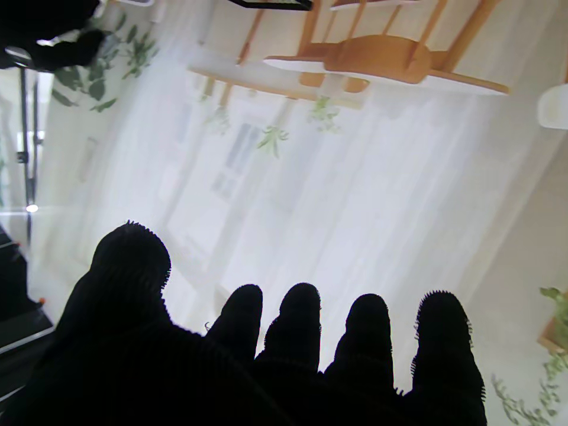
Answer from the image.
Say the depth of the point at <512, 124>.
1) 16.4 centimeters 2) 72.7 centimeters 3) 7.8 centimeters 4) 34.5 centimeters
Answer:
4
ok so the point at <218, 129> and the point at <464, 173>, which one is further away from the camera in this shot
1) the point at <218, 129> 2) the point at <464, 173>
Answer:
1
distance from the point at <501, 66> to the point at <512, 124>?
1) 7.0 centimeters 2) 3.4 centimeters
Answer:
1
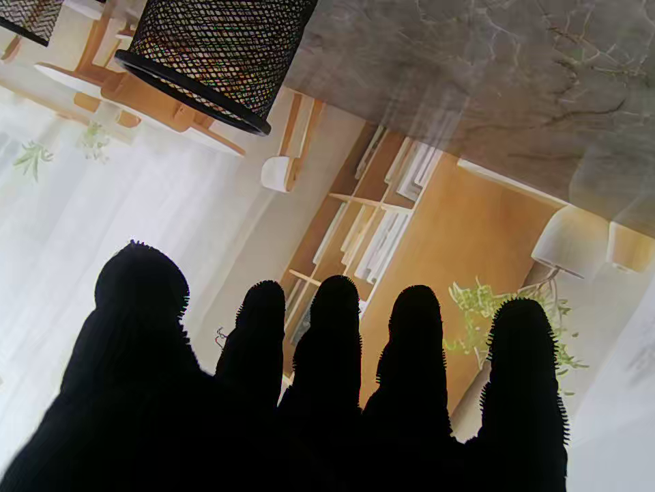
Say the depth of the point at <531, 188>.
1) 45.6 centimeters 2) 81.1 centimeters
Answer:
1
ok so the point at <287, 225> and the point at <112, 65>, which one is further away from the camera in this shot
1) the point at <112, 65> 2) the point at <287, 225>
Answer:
1
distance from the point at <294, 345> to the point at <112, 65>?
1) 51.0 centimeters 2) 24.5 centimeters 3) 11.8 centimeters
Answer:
1
